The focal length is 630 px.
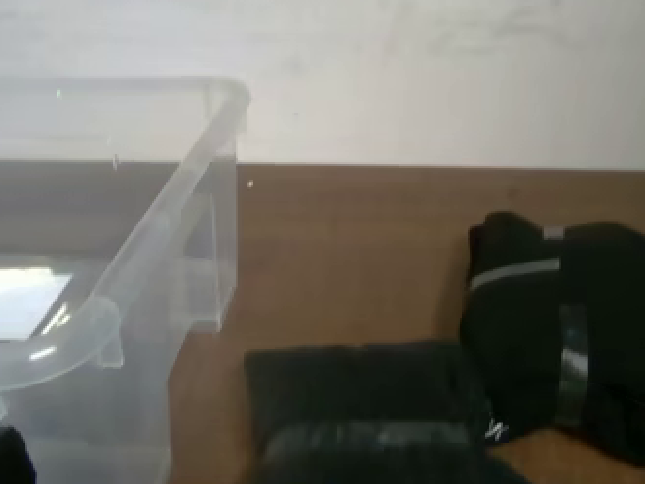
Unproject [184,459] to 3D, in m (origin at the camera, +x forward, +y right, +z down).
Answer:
(0.317, -0.069, 0.108)

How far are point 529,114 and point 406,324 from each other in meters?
0.282

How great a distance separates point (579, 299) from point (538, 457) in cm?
8.4

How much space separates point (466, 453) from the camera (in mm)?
270

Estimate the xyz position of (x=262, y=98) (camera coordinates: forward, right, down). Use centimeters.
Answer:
(60.2, -5.7, -13.7)

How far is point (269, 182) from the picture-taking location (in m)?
0.594

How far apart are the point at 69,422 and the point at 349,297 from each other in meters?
0.249

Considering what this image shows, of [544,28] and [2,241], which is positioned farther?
[544,28]

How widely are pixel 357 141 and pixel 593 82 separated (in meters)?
0.222

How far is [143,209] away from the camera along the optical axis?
1.480 ft

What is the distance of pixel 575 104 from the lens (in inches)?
22.64

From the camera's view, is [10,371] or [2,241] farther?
[2,241]

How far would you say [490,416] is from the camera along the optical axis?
12.15 inches

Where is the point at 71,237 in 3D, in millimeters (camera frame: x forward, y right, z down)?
(472, -187, -4)

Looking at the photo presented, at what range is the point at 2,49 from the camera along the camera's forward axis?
601 mm

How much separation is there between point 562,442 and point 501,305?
75 millimetres

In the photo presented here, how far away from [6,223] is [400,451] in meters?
0.350

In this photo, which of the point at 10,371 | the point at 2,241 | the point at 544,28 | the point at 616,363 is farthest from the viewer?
the point at 544,28

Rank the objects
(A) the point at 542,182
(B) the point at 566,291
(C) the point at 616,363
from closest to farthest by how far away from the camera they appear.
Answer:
(C) the point at 616,363
(B) the point at 566,291
(A) the point at 542,182

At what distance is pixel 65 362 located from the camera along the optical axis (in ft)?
0.598

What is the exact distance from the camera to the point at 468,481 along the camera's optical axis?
255mm

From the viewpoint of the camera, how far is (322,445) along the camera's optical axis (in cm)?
27.4

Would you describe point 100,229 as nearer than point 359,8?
Yes
